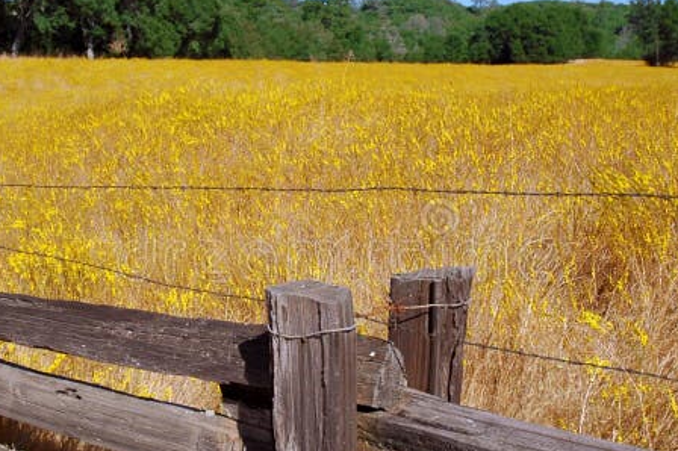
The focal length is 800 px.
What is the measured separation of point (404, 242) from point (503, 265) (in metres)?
0.68

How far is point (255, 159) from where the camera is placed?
8.22m

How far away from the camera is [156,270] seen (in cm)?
521

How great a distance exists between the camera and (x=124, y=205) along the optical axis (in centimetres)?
657

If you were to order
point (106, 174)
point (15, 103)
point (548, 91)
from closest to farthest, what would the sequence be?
1. point (106, 174)
2. point (548, 91)
3. point (15, 103)

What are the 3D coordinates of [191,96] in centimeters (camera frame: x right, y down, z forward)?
(-270, -237, 1470)

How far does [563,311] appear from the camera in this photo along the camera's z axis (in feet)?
13.5

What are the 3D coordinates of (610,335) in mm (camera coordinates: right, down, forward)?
(1266, 511, 3703)

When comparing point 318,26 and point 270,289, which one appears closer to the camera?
point 270,289

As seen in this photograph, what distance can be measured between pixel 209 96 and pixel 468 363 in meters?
11.9

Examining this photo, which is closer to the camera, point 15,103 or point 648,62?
point 15,103

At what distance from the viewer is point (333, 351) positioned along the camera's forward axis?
6.07 ft

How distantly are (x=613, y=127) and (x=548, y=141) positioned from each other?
3.57ft

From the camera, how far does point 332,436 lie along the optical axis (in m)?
1.88

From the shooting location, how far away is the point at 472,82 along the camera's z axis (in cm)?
2262

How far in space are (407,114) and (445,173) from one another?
4060 mm

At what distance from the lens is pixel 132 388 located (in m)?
3.88

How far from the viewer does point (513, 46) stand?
252ft

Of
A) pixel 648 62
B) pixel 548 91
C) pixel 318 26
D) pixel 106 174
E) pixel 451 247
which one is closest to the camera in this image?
pixel 451 247

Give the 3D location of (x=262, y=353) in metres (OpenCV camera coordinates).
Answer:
(-0.20, 0.33, 2.04)

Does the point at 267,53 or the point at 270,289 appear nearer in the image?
the point at 270,289

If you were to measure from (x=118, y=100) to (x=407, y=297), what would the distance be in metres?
14.7

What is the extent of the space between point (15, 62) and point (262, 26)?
128 ft
